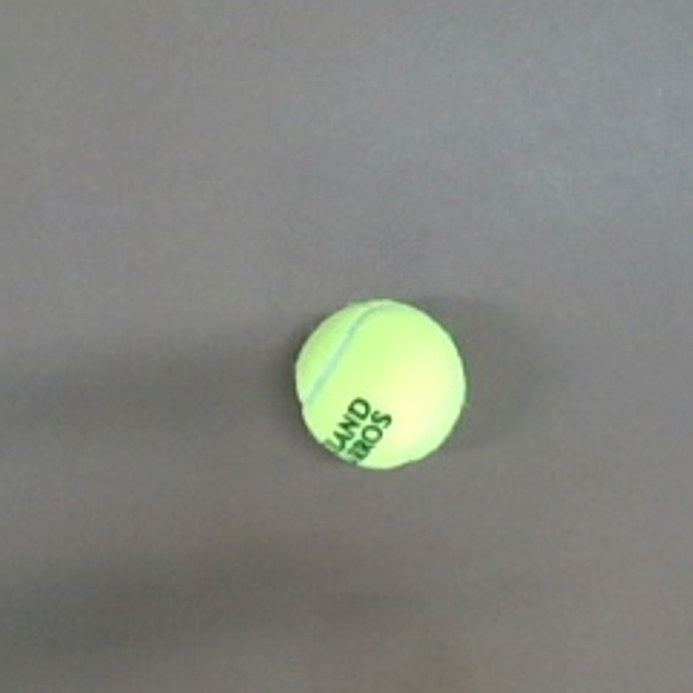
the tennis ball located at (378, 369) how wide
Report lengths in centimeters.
About 6.6 centimeters.
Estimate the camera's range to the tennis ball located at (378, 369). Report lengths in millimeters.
About 429 millimeters.
